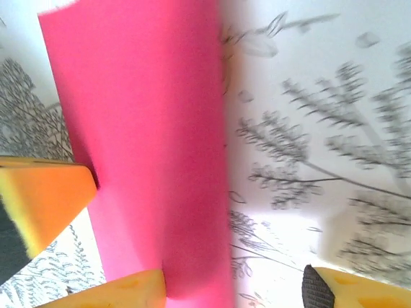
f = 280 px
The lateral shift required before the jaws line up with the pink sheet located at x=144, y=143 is 1.4 inches to the left.
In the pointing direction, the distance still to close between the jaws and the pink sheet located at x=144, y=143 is 1.3 inches.
